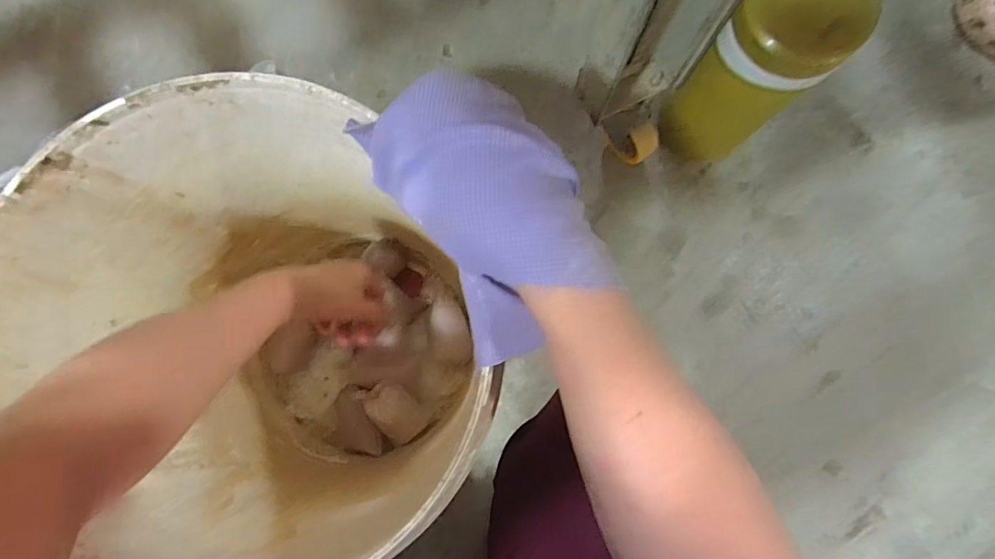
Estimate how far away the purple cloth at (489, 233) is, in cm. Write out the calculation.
Opposite edges: (400, 95), (542, 344)
Real size ≈ 15.0 cm
Size in the image = sqrt((542 - 400)^2 + (344 - 95)^2) = 287 px
Focal length ≈ 480 px
Depth = focal length * real size / size in the image = 480 * 15.0 / 287 = 25.1 cm
